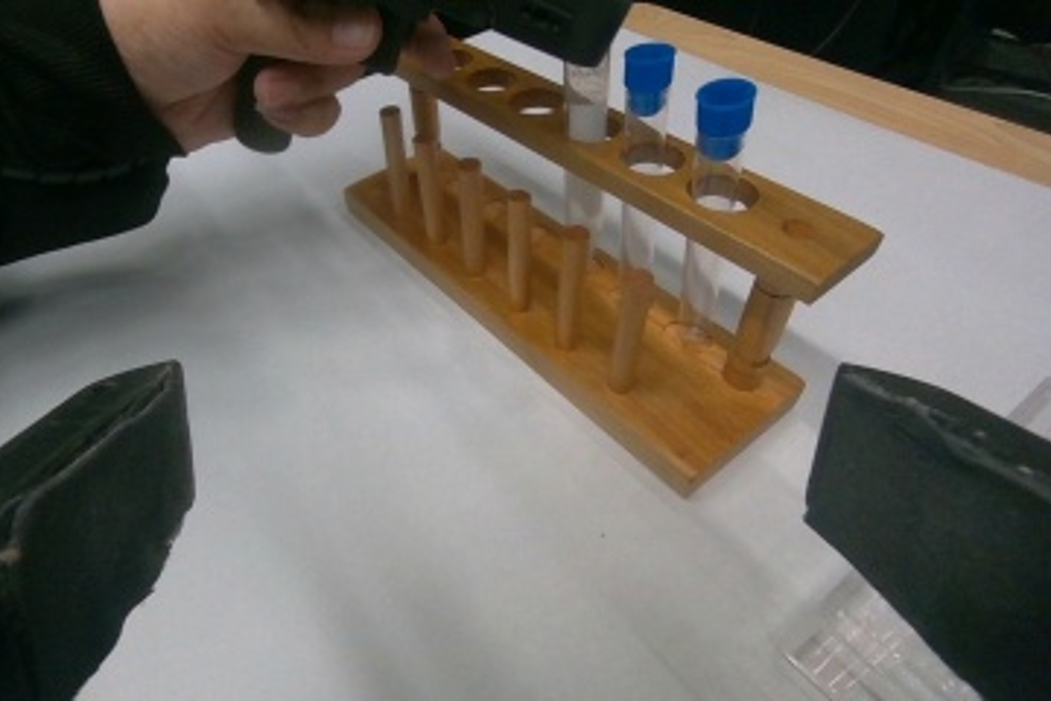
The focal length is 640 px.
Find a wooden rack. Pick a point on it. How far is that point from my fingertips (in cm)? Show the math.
Where the fingertips would meet: at (484, 386), depth ≈ 11.2 cm
Wooden rack: at (681, 398), depth ≈ 24.2 cm
Forward = object depth − fingertip depth = 24.2 − 11.2 = 13.0 cm
Right of the fingertips ≈ 8.6 cm
Down from the fingertips ≈ 1.2 cm
Distance = √(forward² + right² + down²) = √(13.0² + 8.6² + 1.2²) = 15.6 cm
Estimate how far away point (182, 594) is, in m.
0.22
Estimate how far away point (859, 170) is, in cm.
35.5
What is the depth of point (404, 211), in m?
0.33
